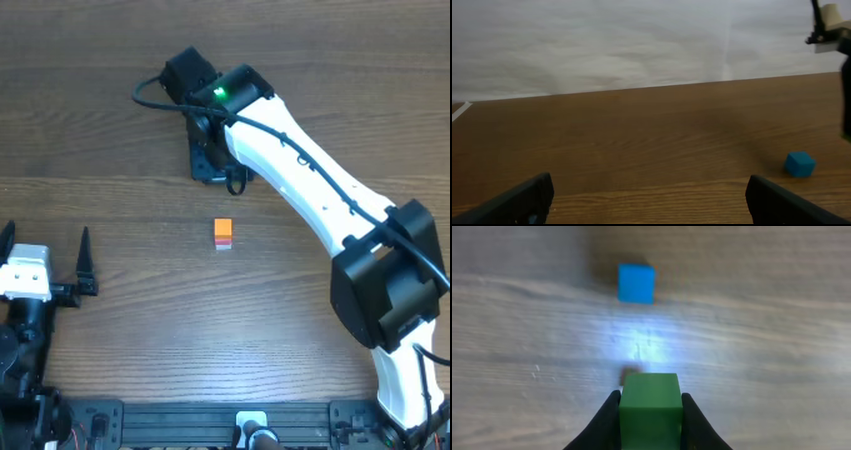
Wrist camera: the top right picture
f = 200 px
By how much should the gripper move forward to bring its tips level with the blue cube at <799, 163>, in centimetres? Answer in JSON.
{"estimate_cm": 17}
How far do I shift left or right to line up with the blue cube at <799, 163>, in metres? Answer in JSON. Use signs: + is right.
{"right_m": 0.21}
